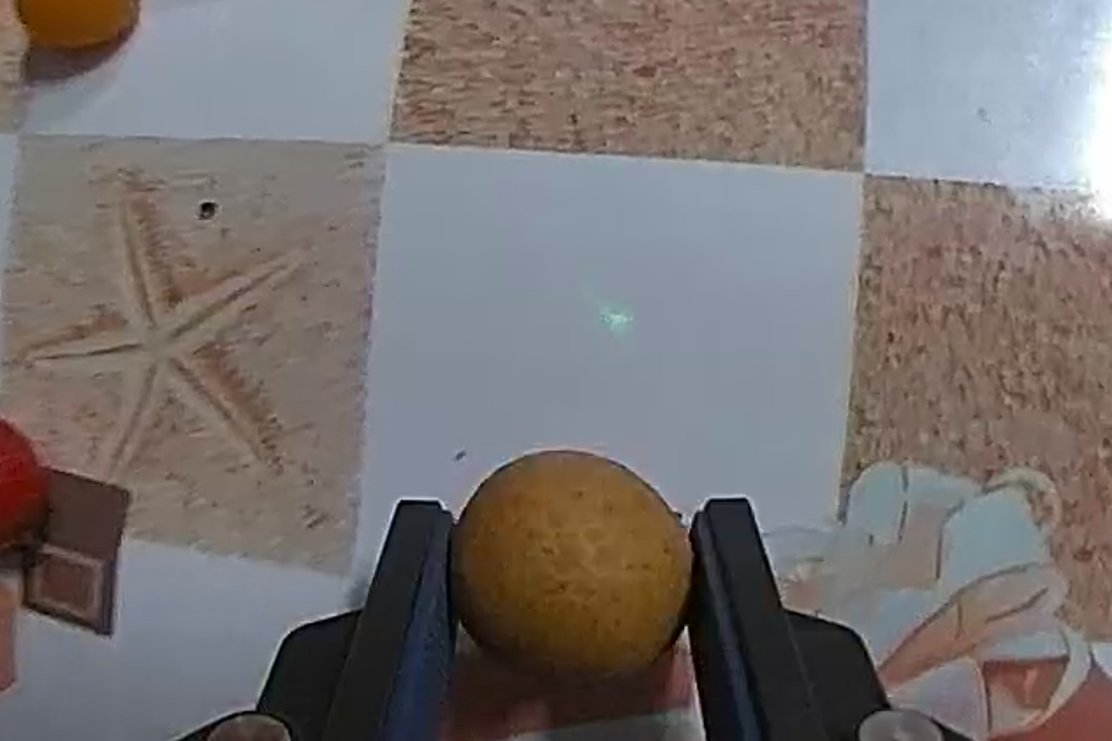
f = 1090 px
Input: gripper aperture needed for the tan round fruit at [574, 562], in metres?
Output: ~0.024 m
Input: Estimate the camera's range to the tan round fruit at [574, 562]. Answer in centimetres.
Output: ~10.4 cm
